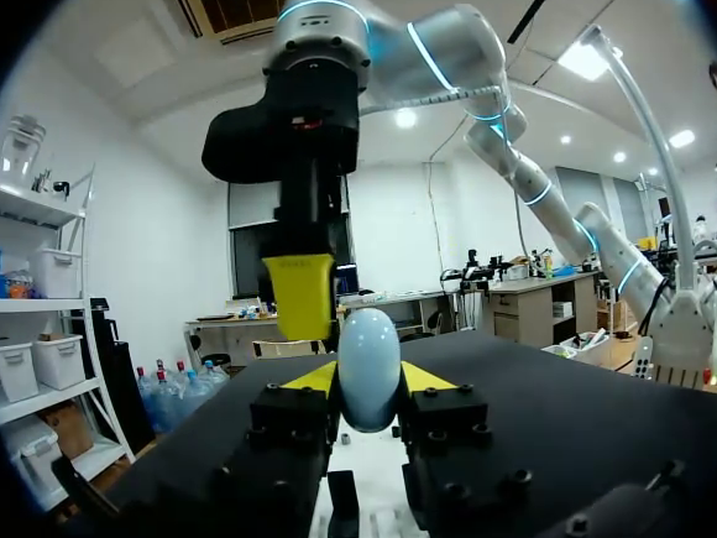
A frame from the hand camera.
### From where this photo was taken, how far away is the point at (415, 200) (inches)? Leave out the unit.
125

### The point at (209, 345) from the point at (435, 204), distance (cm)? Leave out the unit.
337

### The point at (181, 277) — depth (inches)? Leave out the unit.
91

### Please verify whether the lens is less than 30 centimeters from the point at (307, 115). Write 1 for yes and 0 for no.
1

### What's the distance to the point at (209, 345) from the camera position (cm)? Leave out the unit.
275

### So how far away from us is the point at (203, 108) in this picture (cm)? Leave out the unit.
160

